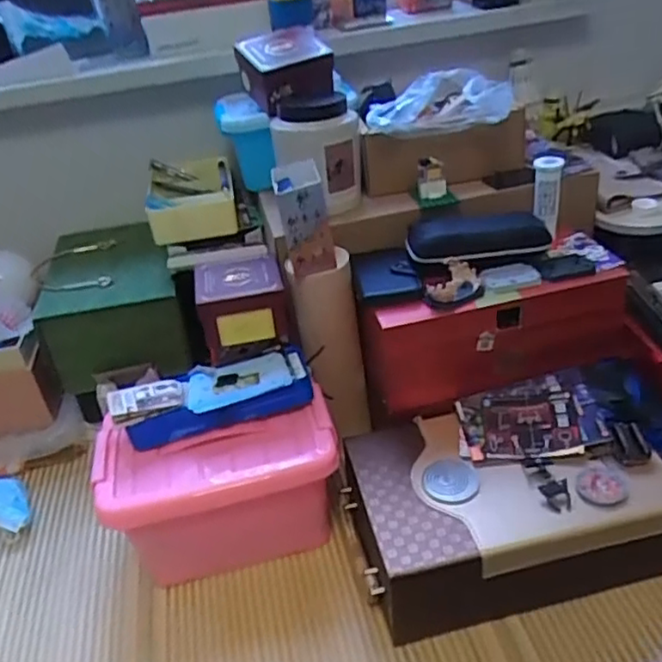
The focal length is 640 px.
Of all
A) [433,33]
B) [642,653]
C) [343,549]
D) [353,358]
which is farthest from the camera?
[433,33]

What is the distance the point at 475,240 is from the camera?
2.407ft

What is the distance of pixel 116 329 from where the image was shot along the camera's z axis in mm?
864

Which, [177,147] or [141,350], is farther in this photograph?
[177,147]

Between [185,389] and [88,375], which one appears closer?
[185,389]

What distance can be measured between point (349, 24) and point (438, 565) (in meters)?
0.835

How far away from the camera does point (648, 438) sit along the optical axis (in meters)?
0.699

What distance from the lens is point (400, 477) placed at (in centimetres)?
68.8

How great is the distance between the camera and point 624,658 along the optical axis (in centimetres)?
62.7

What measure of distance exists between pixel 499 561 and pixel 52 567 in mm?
521

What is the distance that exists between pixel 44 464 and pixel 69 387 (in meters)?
0.124

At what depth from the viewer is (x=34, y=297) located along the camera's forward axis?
91.6 centimetres

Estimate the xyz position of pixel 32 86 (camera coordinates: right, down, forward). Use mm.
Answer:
(-454, -372, 977)

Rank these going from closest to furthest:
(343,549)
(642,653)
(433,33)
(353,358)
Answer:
(642,653) → (343,549) → (353,358) → (433,33)

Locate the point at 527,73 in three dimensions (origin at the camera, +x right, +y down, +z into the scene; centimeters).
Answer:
(31.9, -41.9, 104.4)

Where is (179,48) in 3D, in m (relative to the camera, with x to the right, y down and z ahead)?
(-0.227, -0.422, 0.960)

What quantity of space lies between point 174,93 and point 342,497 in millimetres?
652

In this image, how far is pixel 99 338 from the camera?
86.5 centimetres

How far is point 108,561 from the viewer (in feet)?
2.479

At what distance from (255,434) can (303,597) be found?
184 millimetres

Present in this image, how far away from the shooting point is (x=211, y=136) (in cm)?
102.7

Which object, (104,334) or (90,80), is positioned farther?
(90,80)

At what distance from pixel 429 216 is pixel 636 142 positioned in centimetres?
46.1
